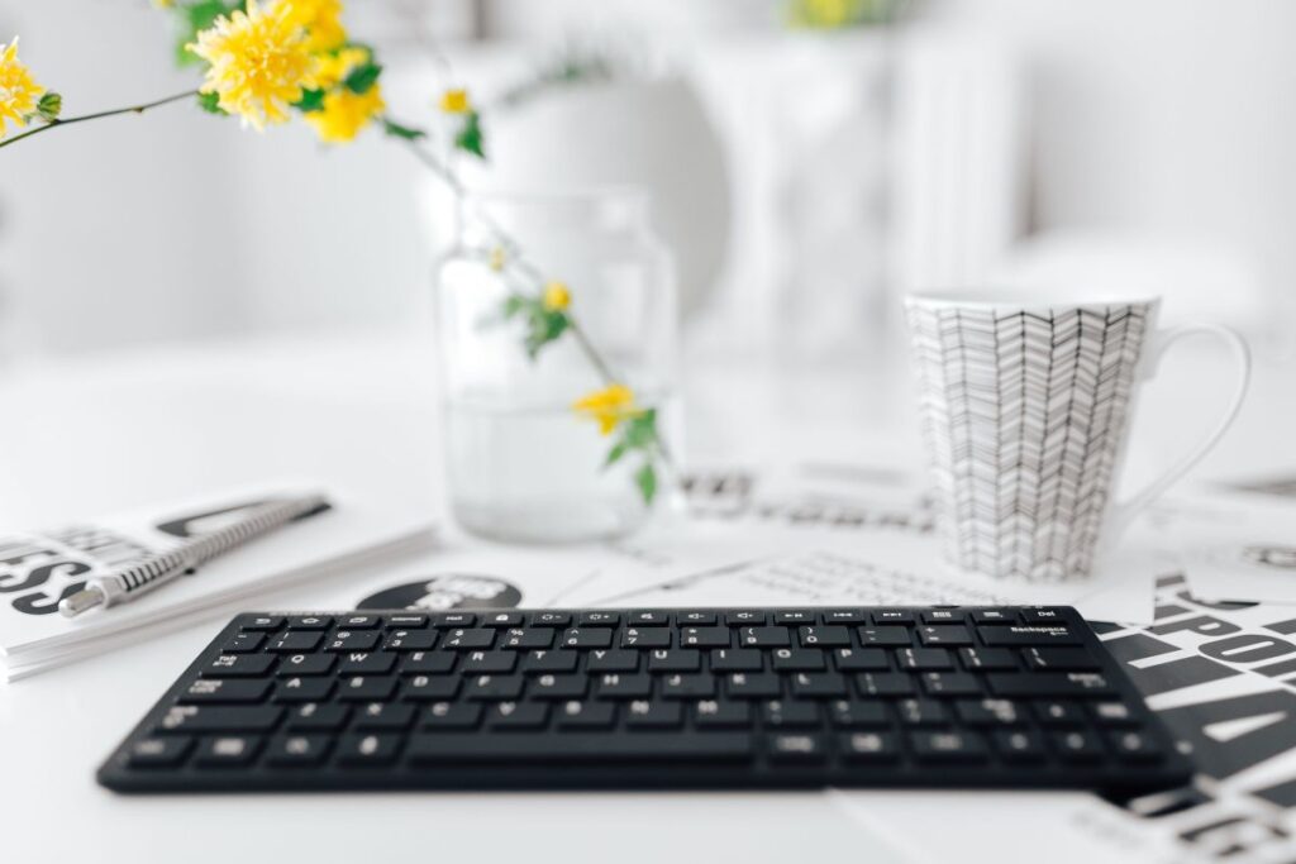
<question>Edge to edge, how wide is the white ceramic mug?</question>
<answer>100 millimeters.</answer>
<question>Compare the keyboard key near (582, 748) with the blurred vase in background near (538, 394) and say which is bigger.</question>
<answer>The blurred vase in background.</answer>
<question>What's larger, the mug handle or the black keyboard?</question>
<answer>The black keyboard.</answer>
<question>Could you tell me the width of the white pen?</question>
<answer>9 millimeters.</answer>
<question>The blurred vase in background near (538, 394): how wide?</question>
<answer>95 millimeters.</answer>
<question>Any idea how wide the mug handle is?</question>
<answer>34 millimeters.</answer>
